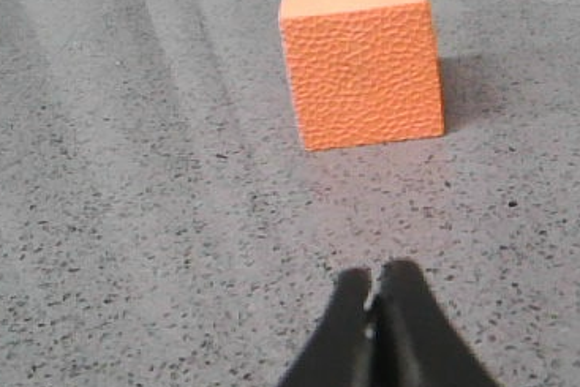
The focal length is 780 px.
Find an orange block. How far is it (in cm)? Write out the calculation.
Location: (354, 18)
Edges: (287, 61), (435, 43)
Span in the image = √((435 − 287)² + (61 − 43)²) = 149 px
Physical span ≈ 5.7 cm
Distance from the camera = focal length × physical span / span in the image = 780 × 5.7 / 149 = 29.8 cm
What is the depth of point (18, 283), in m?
0.265
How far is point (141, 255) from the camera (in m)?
0.271
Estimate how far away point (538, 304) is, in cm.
22.6
